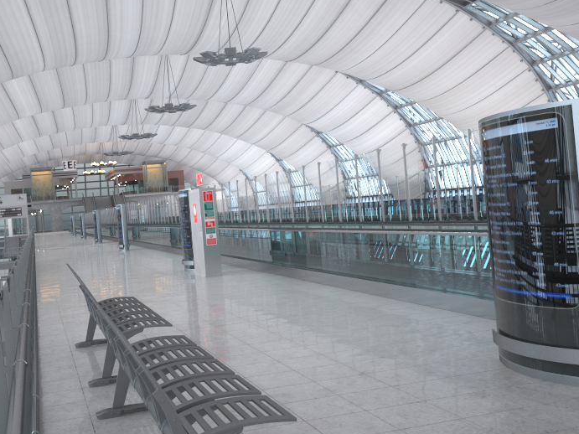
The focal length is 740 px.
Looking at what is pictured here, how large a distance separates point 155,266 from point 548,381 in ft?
50.1

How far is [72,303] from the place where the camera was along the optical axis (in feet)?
39.8

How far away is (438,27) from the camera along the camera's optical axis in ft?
152

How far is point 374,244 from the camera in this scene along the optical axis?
10481mm

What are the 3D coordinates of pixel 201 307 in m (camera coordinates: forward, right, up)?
(10.49, -1.25, -1.27)

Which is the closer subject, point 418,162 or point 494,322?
point 494,322

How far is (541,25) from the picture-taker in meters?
44.2

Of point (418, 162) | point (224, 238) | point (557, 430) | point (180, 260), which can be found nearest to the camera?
point (557, 430)

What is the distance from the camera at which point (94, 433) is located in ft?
15.4

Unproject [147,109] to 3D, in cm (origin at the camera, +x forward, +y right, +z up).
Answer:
(5579, -1078, 819)

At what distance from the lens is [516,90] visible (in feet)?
164

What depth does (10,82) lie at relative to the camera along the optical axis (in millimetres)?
55311

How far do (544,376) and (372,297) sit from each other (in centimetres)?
500

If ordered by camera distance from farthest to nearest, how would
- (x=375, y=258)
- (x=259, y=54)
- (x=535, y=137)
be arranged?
(x=259, y=54) > (x=375, y=258) > (x=535, y=137)

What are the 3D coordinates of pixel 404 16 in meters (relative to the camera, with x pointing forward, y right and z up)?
(45.48, 7.00, 12.26)

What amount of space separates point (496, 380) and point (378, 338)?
199 cm

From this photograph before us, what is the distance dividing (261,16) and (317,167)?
1178 inches

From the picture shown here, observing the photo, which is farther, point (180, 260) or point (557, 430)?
point (180, 260)

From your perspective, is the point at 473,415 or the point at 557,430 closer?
the point at 557,430

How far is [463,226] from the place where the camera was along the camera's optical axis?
1063cm

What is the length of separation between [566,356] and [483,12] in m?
43.3

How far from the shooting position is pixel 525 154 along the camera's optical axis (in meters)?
5.20

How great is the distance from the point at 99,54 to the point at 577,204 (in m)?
43.6
